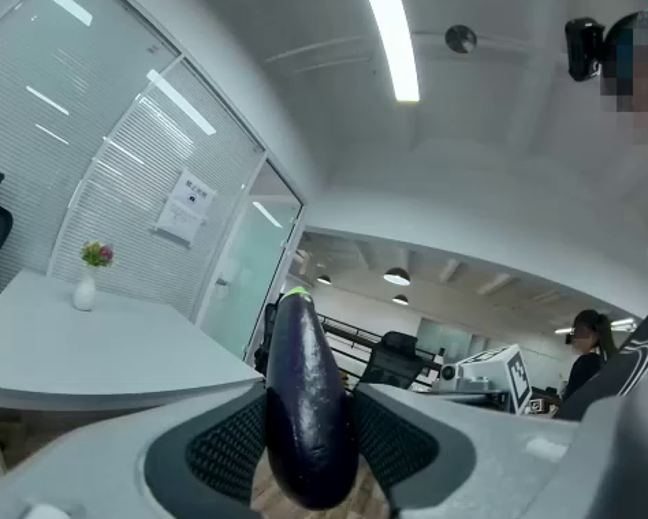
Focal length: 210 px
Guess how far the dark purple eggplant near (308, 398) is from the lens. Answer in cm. 8.8cm
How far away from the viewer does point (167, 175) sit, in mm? 1374mm
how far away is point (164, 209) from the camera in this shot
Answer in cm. 140.0cm
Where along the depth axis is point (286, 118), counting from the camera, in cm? 240.6cm
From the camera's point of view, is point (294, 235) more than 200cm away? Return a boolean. true
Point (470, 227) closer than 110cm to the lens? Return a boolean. false
